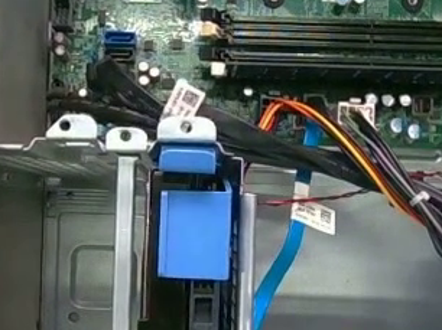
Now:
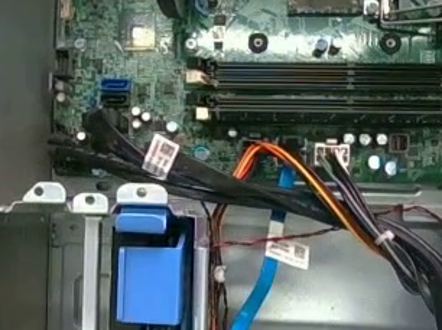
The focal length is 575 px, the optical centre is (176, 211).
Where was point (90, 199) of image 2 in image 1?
[126, 135]
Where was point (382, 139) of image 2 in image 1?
[405, 100]
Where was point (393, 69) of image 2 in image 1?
[416, 27]
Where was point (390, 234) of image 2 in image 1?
[426, 195]
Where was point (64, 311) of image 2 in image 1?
[59, 287]
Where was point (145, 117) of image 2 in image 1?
[153, 73]
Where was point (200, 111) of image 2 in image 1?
[215, 66]
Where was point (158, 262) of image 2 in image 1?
[205, 208]
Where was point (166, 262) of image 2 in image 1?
[215, 207]
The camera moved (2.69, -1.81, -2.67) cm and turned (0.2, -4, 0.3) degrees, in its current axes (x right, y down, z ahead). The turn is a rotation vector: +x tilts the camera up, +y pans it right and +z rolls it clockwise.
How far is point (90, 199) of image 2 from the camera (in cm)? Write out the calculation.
In image 1: (126, 135)
Lens distortion: small
Corrected for the turn = (126, 135) rotated by (-0.2, 4, -0.3) degrees = (166, 137)
Disparity in x = 166 − 90 = 76 px
Pixels from centre = 166 − 176 = -10 px
Depth = (focal length × move right − pixels from centre × move ahead) / disparity = (575 × 2.69 − (-10) × (-2.67)) / 76 = (1546.75 − 26.7) / 76 = 1520.05 / 76 = 20.0 cm
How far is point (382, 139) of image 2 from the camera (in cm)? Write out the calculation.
In image 1: (405, 100)
Lens distortion: small
Corrected for the turn = (405, 100) rotated by (-0.2, 4, -0.3) degrees = (452, 97)
Disparity in x = 452 − 382 = 70 px
Pixels from centre = 452 − 176 = 276 px
Depth = (focal length × move right − pixels from centre × move ahead) / disparity = (575 × 2.69 − 276 × (-2.67)) / 70 = (1546.75 − (-736.92)) / 70 = 2283.67 / 70 = 32.6 cm
